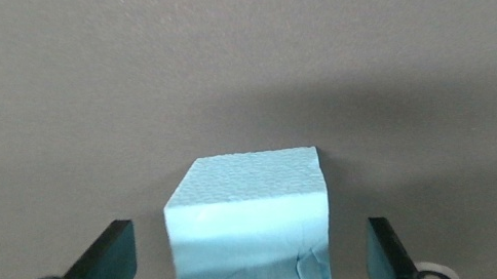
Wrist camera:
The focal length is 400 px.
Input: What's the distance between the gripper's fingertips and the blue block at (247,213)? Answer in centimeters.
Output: about 4.0 centimeters
